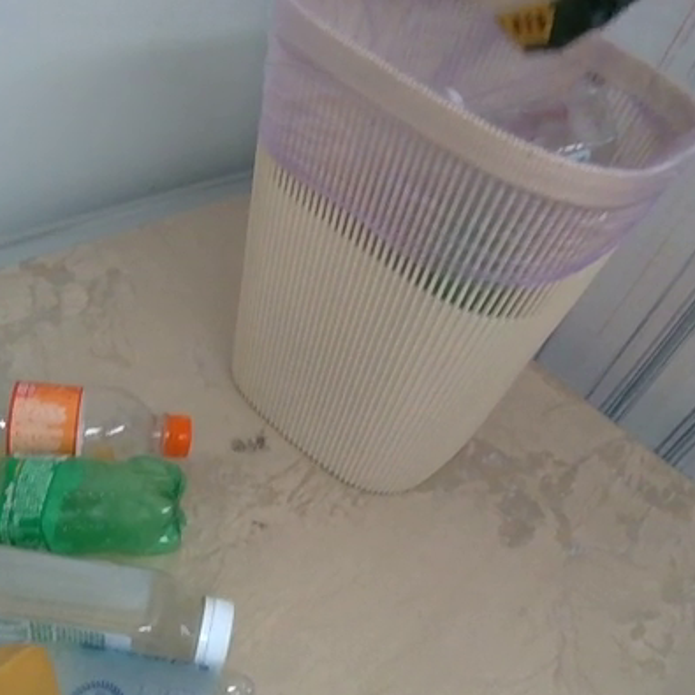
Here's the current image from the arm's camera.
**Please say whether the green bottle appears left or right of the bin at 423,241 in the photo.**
left

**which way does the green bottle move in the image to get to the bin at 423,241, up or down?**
up

